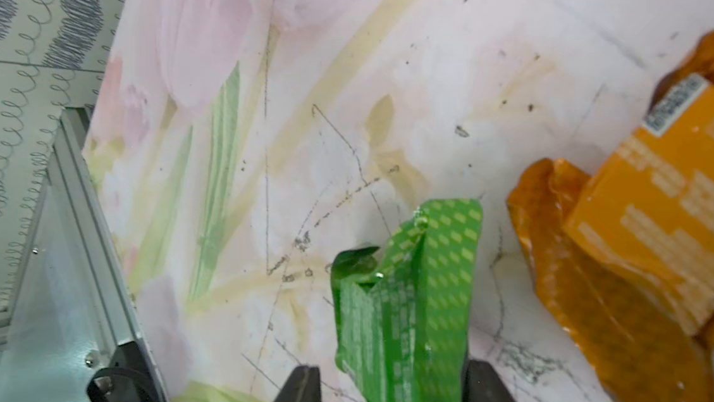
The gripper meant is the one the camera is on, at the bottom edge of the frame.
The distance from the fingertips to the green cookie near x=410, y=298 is 2 centimeters.
